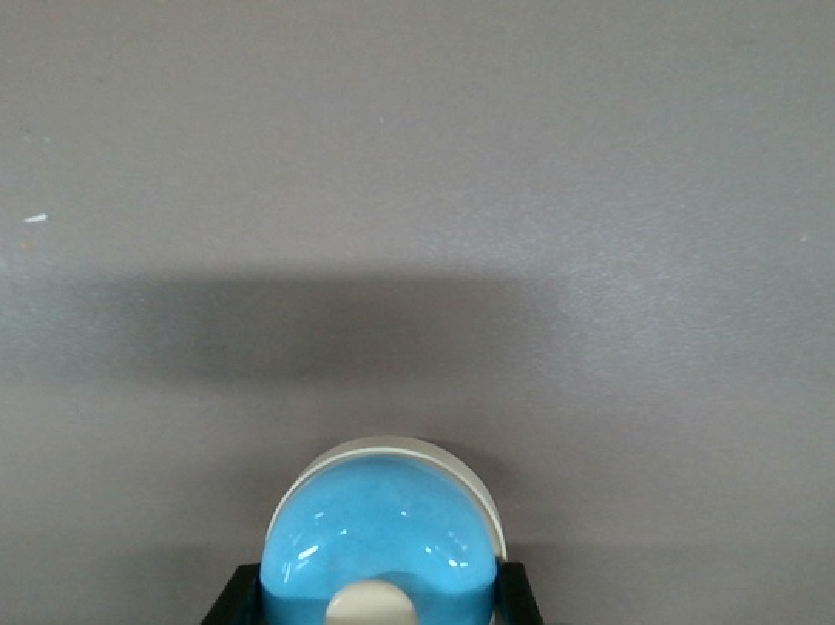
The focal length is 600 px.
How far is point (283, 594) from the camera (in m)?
0.131
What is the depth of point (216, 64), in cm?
15.5
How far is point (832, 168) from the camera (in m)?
0.149
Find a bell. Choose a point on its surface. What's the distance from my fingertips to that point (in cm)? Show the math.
Where the fingertips would meet: pixel (379, 590), depth ~ 16.4 cm
Bell: pixel (380, 593), depth ~ 12.2 cm
Forward = object depth - fingertip depth = 12.2 - 16.4 = -4.2 cm
Right of the fingertips ~ 0.3 cm
Down from the fingertips ~ -1.5 cm
Total distance = sqrt(forward**2 + right**2 + down**2) = sqrt((-4.2)**2 + 0.3**2 + (-1.5)**2) = 4.5 cm
